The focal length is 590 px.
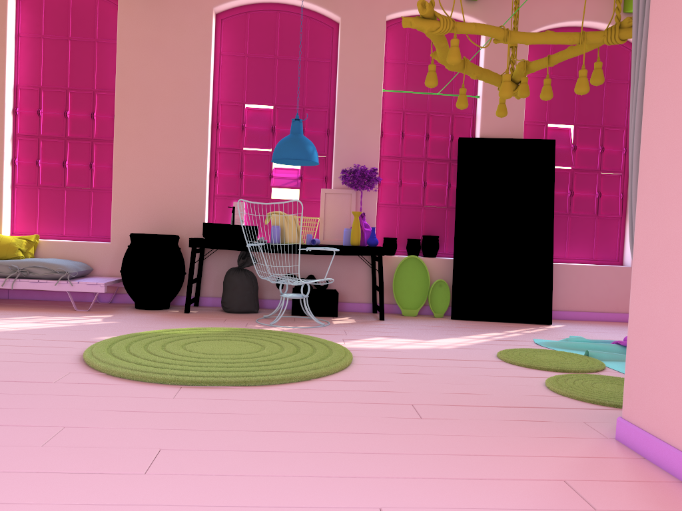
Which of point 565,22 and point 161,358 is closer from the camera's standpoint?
point 161,358

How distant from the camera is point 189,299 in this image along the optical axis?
21.0 ft

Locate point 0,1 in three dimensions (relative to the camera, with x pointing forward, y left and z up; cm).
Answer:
(675, 389, 298)

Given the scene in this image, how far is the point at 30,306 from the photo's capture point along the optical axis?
6364 millimetres

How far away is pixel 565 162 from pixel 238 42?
434cm

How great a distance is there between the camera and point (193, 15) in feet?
22.7

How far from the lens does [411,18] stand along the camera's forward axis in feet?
13.2

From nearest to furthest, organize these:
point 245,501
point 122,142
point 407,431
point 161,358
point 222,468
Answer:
point 245,501, point 222,468, point 407,431, point 161,358, point 122,142

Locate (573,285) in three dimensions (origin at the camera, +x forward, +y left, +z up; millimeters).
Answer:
(7422, -2917, -295)

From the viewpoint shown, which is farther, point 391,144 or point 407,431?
point 391,144

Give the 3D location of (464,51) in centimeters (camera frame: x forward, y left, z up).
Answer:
(741, -155, 265)

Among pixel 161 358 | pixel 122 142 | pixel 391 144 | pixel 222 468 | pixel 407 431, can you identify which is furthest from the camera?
pixel 391 144

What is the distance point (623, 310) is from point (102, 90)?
6985 millimetres

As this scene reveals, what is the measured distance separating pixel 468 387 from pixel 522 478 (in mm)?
1421

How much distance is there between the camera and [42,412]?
2.81 meters

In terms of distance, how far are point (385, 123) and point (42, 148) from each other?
4164mm

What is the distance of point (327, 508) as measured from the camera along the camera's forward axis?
1.97 meters

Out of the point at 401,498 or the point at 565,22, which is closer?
the point at 401,498

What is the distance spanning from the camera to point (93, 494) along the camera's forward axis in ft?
6.50

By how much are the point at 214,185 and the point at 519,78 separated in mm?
3780

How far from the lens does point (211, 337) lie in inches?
185

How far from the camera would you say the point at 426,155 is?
24.3 feet

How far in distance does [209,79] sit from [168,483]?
18.9 feet
